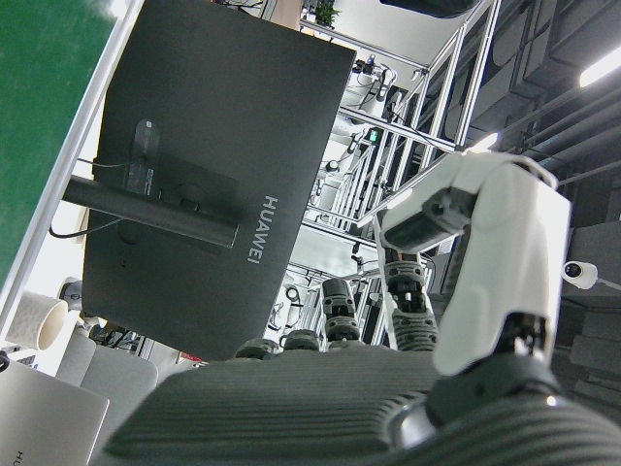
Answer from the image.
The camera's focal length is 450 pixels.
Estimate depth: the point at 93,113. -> Maybe 0.238 m.
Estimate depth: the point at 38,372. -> Maybe 0.721 m.
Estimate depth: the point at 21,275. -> Maybe 0.221 m.
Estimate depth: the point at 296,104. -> Maybe 0.585 m.
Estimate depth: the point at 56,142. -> Maybe 0.212 m.
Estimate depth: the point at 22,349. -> Maybe 0.817 m.
